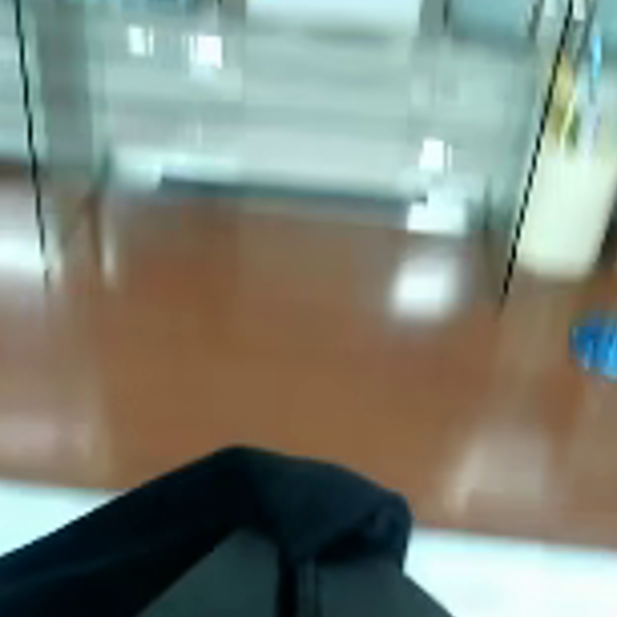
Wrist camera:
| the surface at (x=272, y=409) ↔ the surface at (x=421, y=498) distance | 20.7 cm. |
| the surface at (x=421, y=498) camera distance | 97.9 cm. |
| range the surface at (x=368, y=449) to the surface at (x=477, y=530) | 15.3 cm. |
